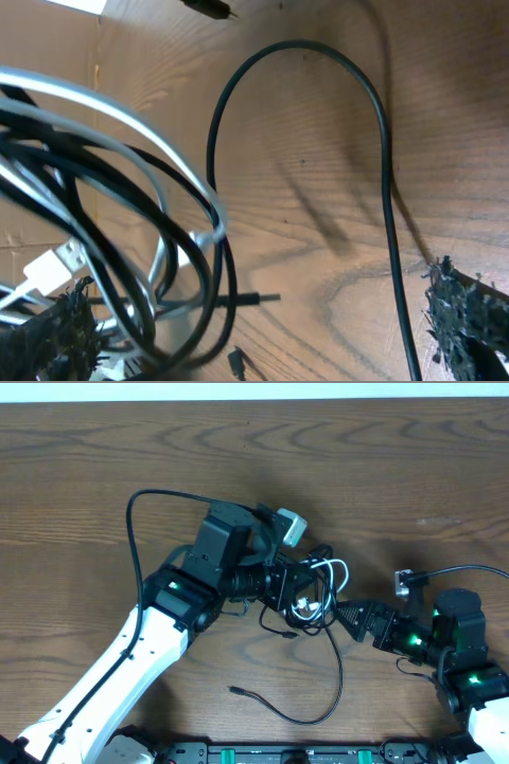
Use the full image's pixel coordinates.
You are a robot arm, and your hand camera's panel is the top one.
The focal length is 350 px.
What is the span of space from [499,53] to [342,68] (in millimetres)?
89

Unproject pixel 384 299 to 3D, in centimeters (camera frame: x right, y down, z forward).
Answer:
(7.3, 6.2, 19.4)

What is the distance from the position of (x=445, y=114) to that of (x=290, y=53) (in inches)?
5.20

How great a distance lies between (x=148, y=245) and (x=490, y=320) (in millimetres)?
523

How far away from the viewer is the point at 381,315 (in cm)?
19.6

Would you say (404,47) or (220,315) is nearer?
(404,47)

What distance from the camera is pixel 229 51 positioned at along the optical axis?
0.335 metres

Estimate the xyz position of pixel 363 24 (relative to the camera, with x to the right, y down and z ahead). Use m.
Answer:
(0.065, -0.099, 0.205)

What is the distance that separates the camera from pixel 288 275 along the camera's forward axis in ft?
0.859

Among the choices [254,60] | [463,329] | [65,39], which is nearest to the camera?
[463,329]

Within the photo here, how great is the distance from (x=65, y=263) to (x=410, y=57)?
0.190 meters

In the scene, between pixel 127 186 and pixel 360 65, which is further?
pixel 360 65

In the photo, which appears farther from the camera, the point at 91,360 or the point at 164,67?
the point at 164,67

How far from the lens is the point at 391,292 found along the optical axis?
0.190 meters

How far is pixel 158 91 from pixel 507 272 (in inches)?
18.49

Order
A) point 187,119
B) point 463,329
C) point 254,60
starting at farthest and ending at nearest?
point 187,119
point 254,60
point 463,329

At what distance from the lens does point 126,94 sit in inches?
25.52

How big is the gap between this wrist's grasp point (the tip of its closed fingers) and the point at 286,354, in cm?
19.5

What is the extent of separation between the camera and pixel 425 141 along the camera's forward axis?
17.5 cm

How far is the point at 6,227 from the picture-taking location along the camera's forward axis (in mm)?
784

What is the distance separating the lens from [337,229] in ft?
0.730

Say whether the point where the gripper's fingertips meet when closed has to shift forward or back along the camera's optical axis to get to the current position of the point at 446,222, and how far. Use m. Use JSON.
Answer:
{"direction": "forward", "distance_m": 0.071}

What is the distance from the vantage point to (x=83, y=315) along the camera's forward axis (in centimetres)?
9.2

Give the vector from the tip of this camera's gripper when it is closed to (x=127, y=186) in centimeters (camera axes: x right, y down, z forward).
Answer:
(-3.8, -3.6, 1.3)

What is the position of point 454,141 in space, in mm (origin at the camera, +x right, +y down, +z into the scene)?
(95, -23, 163)

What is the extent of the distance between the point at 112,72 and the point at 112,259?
0.742 meters

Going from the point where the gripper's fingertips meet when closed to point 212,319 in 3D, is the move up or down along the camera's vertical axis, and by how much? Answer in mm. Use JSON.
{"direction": "down", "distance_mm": 102}
